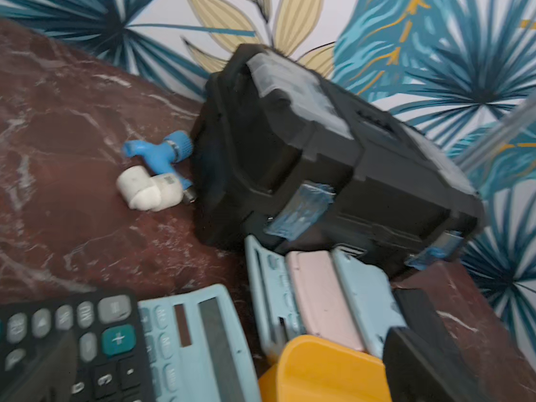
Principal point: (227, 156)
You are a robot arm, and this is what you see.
What is the position of the blue tap relative to the gripper's fingertip point, as x, y, z in centimetres with camera axes x right, y down, z forward?
=> (-8.3, -5.5, 31.8)
